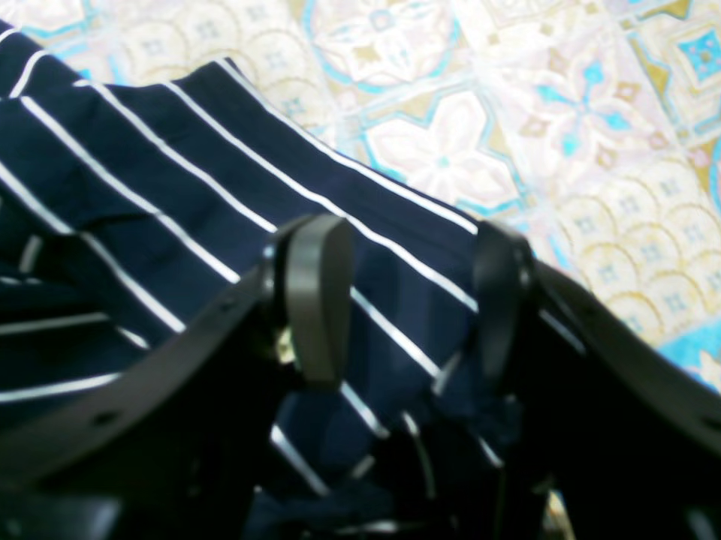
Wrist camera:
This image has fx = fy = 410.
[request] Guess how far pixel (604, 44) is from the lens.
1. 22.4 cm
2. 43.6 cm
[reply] 1.
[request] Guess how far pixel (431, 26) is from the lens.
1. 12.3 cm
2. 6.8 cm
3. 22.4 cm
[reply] 3.
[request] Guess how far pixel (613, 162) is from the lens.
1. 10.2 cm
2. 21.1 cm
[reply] 2.
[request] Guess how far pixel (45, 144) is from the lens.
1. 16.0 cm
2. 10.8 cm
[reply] 1.
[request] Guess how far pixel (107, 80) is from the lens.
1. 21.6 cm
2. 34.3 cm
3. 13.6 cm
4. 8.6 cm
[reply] 1.
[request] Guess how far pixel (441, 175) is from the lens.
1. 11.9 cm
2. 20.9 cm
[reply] 2.
